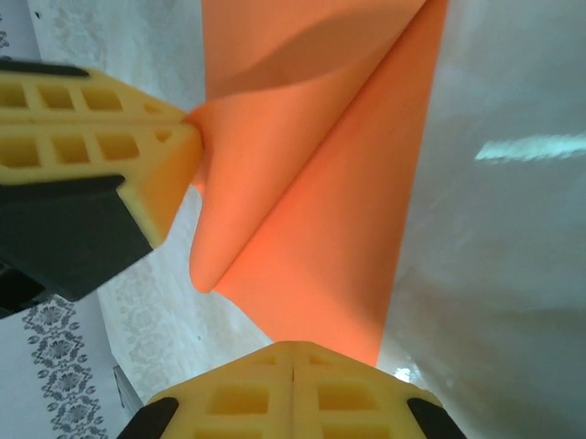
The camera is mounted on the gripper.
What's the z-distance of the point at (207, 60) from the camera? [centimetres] 13.9
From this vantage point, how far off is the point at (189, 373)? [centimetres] 25.2
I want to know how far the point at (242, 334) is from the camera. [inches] 6.7
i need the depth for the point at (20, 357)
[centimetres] 54.4
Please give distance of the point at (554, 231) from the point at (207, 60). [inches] 5.0
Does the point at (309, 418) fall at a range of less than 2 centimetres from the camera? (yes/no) No.
